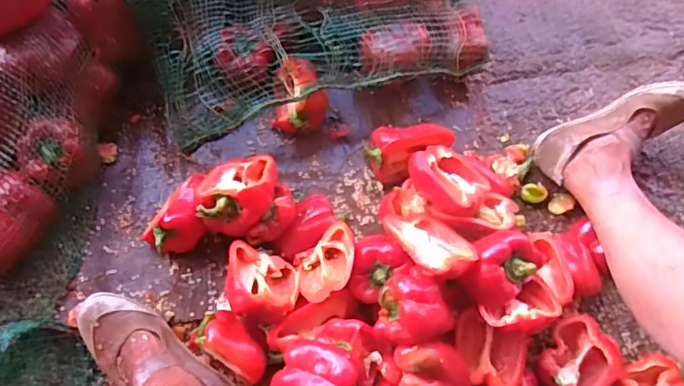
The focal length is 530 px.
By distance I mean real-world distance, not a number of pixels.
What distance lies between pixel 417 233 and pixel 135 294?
0.367m

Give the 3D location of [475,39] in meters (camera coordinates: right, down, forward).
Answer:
(0.199, -0.230, 0.814)

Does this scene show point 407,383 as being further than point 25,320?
No

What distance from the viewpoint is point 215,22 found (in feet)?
2.436

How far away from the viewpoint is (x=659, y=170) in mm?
839

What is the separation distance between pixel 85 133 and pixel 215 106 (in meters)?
0.176

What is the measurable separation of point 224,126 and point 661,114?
2.011 feet

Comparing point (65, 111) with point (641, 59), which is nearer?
point (65, 111)

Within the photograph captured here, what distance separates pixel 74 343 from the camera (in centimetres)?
63.8

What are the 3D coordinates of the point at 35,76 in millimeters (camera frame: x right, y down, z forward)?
(-382, -145, 641)

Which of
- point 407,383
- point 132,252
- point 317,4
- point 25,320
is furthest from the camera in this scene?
point 317,4

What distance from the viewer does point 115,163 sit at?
2.462 feet

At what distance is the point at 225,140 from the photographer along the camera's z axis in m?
0.782

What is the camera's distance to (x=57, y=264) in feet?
2.192

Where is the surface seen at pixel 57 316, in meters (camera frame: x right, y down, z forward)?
(-0.360, 0.156, 0.644)

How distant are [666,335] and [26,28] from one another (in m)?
0.808

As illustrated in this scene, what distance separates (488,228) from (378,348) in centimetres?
20.5

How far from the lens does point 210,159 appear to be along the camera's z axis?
77.3 cm

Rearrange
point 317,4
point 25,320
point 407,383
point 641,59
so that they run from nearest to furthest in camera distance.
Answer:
1. point 407,383
2. point 25,320
3. point 317,4
4. point 641,59

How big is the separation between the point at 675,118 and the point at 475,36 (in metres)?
0.304

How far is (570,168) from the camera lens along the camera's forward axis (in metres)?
0.760

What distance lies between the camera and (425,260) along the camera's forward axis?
608 millimetres

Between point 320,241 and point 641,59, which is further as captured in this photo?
point 641,59
